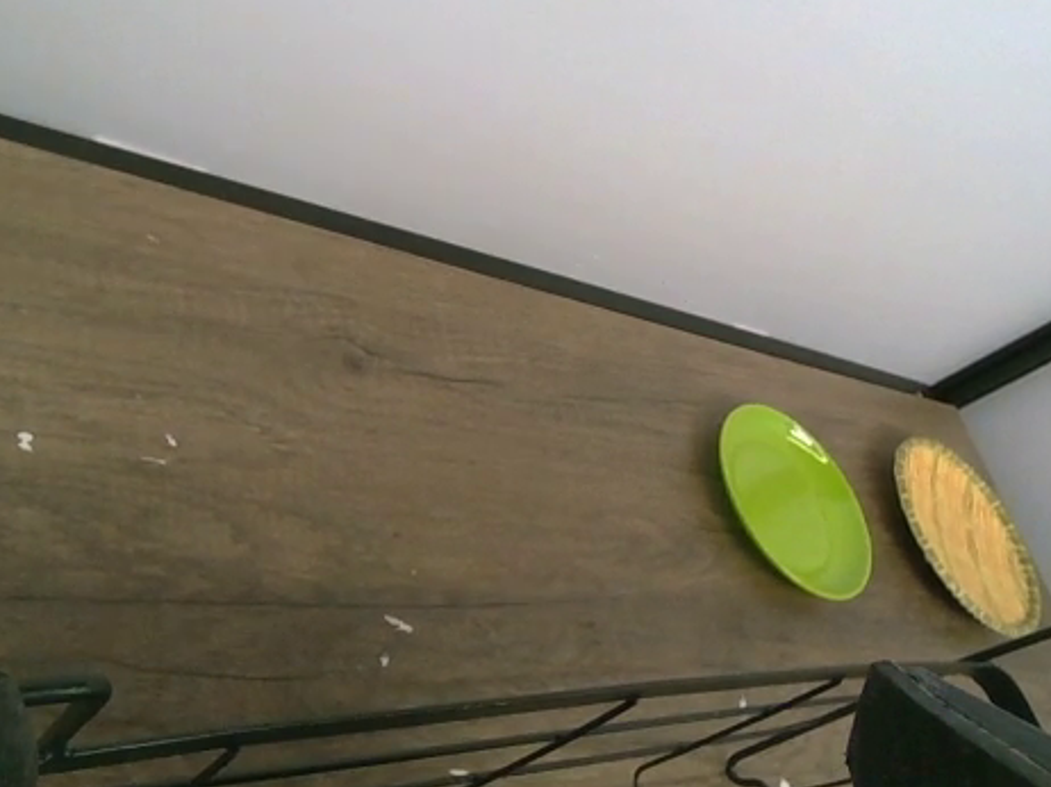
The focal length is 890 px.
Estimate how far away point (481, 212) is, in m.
0.597
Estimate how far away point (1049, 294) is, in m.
0.844
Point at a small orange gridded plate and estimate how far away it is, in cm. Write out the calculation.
Position in the image: (970, 542)
Edge pixels: (912, 440), (1022, 633)
Span in the image = √((1022 − 912)² + (633 − 440)²) = 222 px
Physical span ≈ 17.7 cm
Depth = focal length × physical span / span in the image = 890 × 17.7 / 222 = 71.0 cm
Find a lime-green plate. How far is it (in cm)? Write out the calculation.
Position in the image: (799, 508)
Edge pixels: (741, 406), (847, 596)
Span in the image = √((847 − 741)² + (596 − 406)²) = 218 px
Physical span ≈ 15.1 cm
Depth = focal length × physical span / span in the image = 890 × 15.1 / 218 = 61.6 cm
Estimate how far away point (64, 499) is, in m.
0.360
